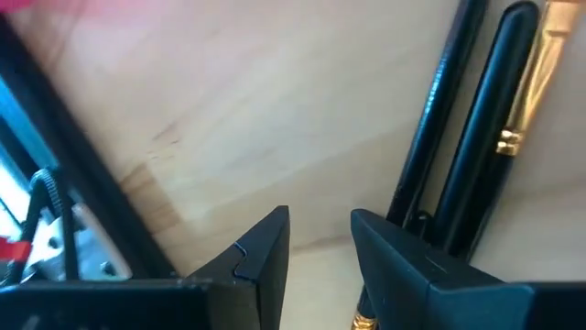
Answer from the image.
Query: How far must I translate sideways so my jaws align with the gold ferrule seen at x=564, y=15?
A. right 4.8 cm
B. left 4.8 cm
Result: A
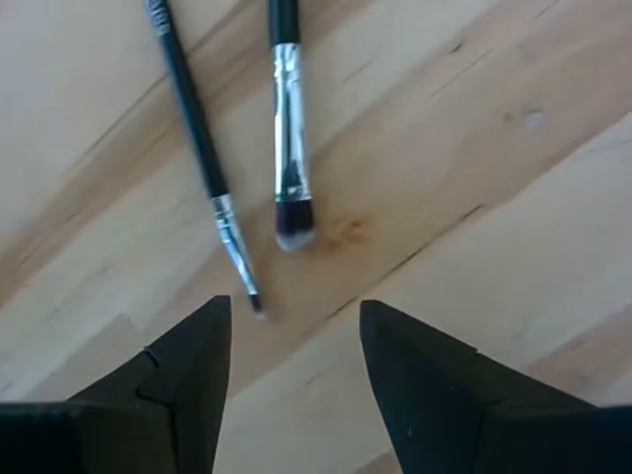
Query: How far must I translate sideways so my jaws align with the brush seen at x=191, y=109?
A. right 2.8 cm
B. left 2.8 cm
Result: B
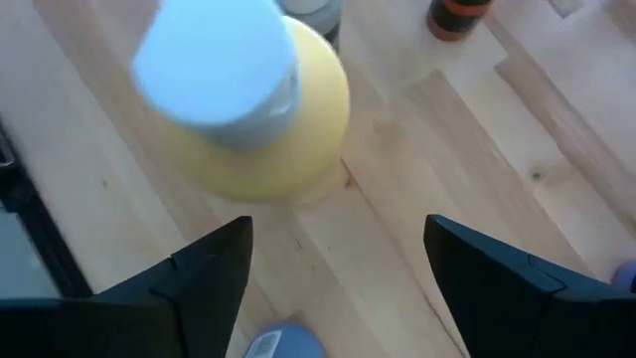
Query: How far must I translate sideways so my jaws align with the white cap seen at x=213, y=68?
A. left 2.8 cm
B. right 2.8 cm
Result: A
